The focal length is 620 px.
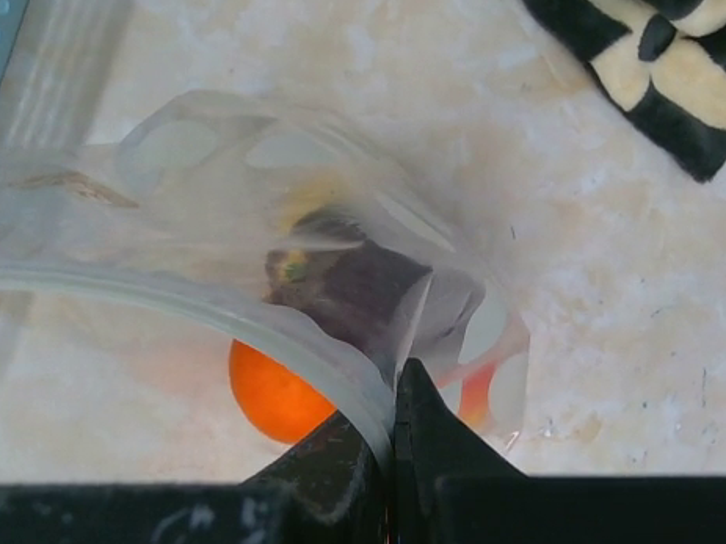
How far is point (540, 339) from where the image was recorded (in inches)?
13.88

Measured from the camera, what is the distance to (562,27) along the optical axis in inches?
12.94

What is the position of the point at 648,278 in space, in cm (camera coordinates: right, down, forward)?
(16.9, 0.4, 35.1)

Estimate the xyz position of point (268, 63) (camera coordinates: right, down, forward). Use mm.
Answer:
(-51, -113, 340)

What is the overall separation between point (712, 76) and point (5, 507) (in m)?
0.390

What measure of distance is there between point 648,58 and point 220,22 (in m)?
0.236

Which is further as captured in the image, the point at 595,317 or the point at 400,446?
the point at 595,317

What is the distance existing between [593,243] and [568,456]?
12.8cm

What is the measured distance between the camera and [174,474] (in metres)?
0.353

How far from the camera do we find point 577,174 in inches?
13.66

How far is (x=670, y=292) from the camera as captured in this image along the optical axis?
352 mm

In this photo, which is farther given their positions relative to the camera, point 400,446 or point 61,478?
point 61,478

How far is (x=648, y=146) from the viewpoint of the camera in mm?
346

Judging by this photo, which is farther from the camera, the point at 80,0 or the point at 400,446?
the point at 80,0

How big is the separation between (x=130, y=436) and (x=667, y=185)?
33.9 cm

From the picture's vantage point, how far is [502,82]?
0.343 m

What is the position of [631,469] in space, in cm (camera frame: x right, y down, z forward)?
(16.3, 12.0, 35.8)

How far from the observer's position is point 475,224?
1.139ft

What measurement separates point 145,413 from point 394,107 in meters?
0.219

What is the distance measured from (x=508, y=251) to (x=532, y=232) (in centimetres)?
1.8

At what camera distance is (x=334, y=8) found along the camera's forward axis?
0.339 metres
